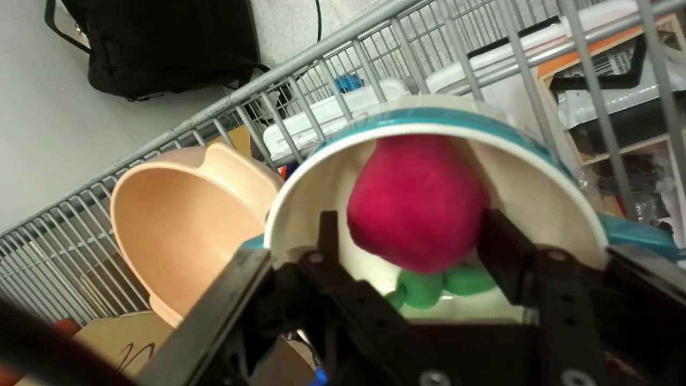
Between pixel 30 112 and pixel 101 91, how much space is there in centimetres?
14.1

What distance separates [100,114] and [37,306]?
38.1 centimetres

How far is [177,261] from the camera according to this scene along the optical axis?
25.8 centimetres

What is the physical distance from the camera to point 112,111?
802 mm

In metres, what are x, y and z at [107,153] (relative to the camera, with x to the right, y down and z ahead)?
(-0.460, -0.078, 0.774)

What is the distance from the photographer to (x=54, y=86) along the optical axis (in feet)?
2.370

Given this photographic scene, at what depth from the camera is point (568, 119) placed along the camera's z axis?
49.6 cm

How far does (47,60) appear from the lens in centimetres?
72.4

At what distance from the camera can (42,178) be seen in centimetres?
66.7

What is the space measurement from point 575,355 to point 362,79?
2.906 feet

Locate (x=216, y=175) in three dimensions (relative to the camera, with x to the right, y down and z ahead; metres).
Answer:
(-0.056, -0.008, 0.174)

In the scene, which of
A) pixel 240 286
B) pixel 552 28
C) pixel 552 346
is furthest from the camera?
pixel 552 28

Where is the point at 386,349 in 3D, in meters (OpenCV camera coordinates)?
(0.009, 0.030, 0.077)

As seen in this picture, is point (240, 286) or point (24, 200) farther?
point (24, 200)

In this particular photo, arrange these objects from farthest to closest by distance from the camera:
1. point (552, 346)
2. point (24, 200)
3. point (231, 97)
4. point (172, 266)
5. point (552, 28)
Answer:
point (24, 200)
point (552, 28)
point (172, 266)
point (231, 97)
point (552, 346)

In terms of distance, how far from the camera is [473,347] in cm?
8.5

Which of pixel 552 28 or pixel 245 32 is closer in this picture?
pixel 552 28

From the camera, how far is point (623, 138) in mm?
476

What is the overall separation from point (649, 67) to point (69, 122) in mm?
891

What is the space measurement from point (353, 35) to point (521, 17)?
0.636 m

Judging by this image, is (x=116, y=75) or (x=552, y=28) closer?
(x=552, y=28)

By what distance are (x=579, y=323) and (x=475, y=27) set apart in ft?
2.517

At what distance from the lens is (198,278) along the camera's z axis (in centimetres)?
26.2
